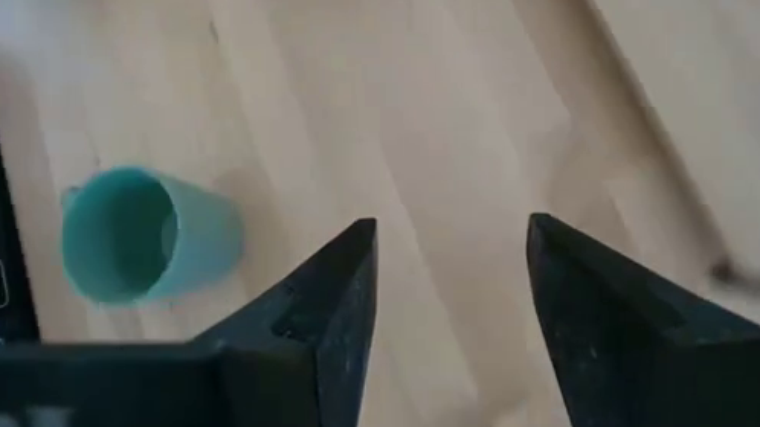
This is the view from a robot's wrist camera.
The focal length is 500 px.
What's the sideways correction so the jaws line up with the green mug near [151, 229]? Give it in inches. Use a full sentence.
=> The TCP must translate sideways to align with the green mug near [151, 229], by 8.0 inches left.
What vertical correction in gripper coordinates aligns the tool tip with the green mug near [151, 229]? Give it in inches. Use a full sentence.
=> For the arm to point straight at the green mug near [151, 229], its up/down shift in gripper coordinates is 4.9 inches down.
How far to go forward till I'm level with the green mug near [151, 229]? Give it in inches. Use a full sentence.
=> Along the tool axis, the green mug near [151, 229] sits beyond the tool tip by 9.4 inches.
